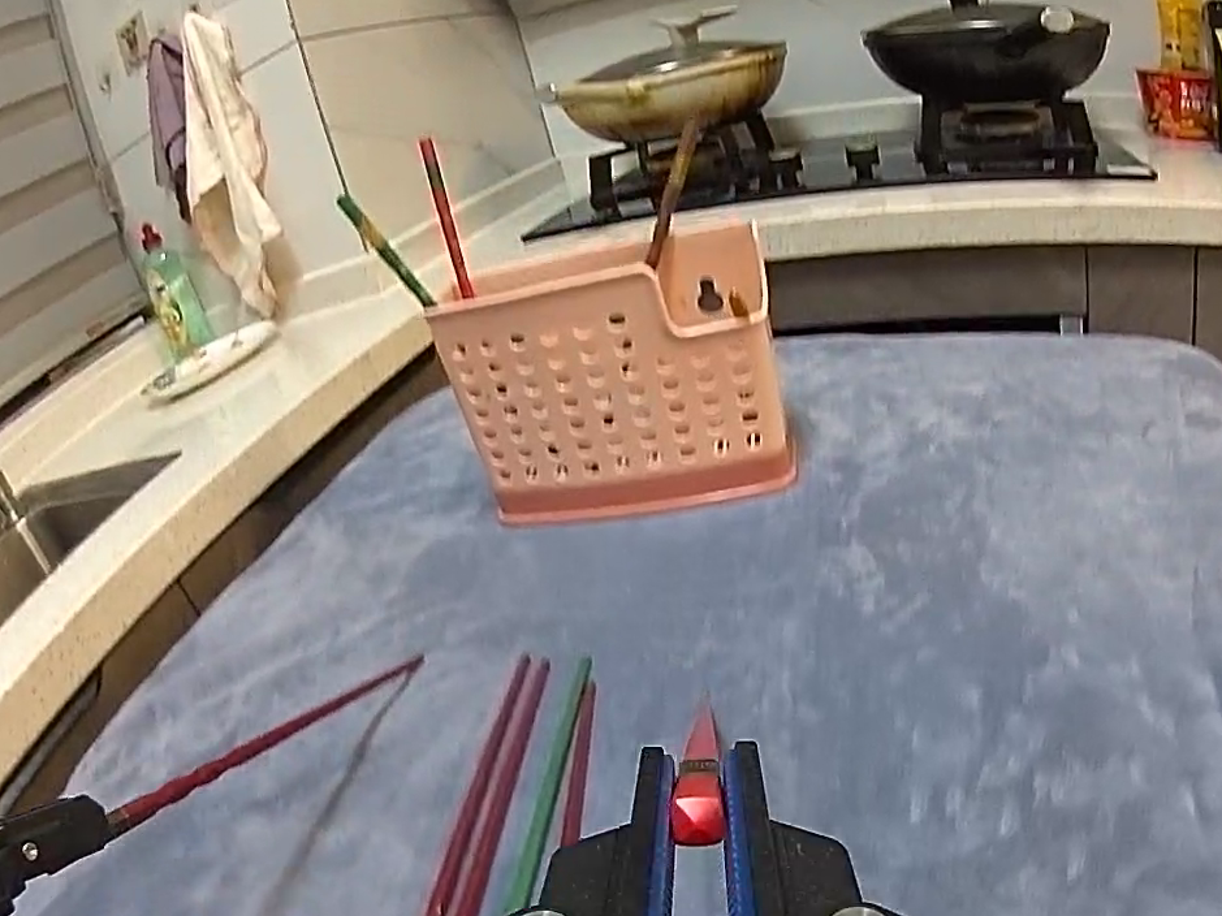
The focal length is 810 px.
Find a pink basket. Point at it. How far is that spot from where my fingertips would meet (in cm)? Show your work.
Where the fingertips would meet: pixel (709, 798), depth ≈ 12.9 cm
Pink basket: pixel (614, 390), depth ≈ 42.3 cm
Ahead = object depth - fingertip depth = 42.3 - 12.9 = 29.4 cm
Right of the fingertips ≈ -4.8 cm
Down from the fingertips ≈ -13.5 cm
Straight-line distance = √(ahead² + right² + down²) = √(29.4² + (-4.8)² + (-13.5)²) = 32.7 cm
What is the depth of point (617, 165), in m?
1.047
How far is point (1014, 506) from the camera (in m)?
0.402
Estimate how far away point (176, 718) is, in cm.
40.1
